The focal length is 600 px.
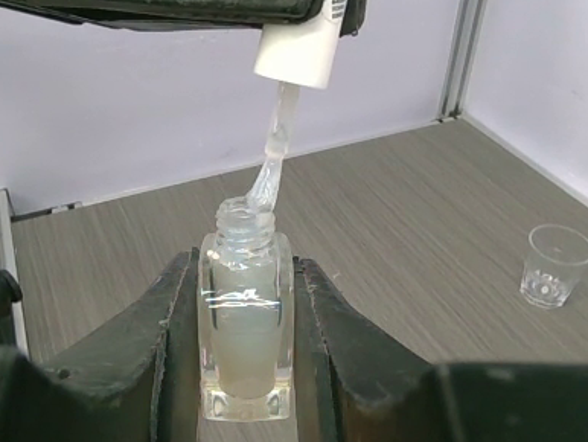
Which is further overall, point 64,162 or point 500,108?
point 500,108

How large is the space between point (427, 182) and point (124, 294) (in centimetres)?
43.6

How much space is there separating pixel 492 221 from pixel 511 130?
0.239m

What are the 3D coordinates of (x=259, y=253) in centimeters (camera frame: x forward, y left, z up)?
(12.7, 0.7, -0.7)

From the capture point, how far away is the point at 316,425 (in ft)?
0.249

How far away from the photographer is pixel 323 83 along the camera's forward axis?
0.125m

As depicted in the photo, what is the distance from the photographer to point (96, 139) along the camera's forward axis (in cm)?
78.7

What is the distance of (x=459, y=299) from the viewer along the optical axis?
65.9 cm

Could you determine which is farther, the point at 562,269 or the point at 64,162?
the point at 64,162

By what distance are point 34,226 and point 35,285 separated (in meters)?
0.110

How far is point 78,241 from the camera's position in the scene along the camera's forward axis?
27.93 inches

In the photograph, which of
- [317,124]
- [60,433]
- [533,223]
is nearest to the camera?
[60,433]

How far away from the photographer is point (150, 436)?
2.88 inches

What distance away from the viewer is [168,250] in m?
0.703

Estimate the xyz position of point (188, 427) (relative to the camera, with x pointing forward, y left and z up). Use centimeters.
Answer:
(10.8, 1.9, -3.7)

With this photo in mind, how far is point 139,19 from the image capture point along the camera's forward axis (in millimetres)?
136

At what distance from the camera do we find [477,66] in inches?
38.33

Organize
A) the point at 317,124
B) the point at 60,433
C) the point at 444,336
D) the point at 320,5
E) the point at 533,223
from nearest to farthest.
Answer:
the point at 60,433, the point at 320,5, the point at 444,336, the point at 533,223, the point at 317,124

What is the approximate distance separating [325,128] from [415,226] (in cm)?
26.9

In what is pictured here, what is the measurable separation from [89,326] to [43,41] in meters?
0.342

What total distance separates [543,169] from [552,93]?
10.8cm

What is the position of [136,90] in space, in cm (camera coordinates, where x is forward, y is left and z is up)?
(77.4, 20.9, 17.3)

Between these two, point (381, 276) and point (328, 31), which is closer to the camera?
point (328, 31)
